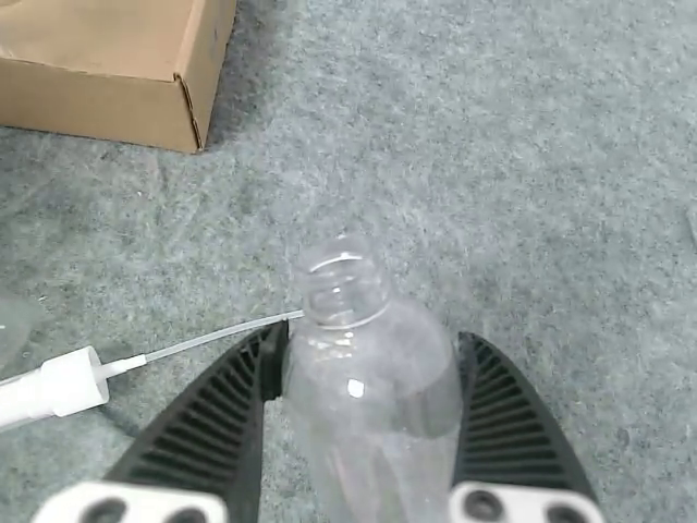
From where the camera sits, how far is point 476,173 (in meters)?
0.260

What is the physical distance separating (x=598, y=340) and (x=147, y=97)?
0.755 ft

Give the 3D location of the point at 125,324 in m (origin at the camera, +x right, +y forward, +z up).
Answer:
(-0.099, 0.208, -0.026)

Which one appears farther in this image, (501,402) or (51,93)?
(51,93)

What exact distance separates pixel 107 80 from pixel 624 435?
0.267m

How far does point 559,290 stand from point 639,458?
8.3cm

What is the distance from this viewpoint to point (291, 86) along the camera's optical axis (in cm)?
26.1

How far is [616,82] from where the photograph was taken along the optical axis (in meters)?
0.299

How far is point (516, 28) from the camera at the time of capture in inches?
11.85

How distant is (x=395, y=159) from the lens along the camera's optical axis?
0.255 m

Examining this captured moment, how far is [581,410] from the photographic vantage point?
22.6 cm

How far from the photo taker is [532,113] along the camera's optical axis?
0.280m

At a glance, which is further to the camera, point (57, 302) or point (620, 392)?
point (620, 392)

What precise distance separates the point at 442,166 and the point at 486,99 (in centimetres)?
5.4

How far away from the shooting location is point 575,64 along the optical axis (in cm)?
29.9

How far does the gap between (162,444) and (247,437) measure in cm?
1.5

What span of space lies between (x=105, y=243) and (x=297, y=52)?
142mm

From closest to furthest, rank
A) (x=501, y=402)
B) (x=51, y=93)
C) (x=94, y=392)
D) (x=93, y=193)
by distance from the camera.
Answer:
1. (x=501, y=402)
2. (x=94, y=392)
3. (x=51, y=93)
4. (x=93, y=193)

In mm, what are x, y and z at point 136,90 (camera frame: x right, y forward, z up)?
(-89, 196, 68)

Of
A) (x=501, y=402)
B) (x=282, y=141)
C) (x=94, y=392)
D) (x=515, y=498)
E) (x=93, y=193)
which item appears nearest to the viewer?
(x=515, y=498)

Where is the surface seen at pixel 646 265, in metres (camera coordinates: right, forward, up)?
(0.150, 0.258, -0.002)

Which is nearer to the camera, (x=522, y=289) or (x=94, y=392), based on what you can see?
(x=94, y=392)

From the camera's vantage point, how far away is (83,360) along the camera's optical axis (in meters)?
0.180
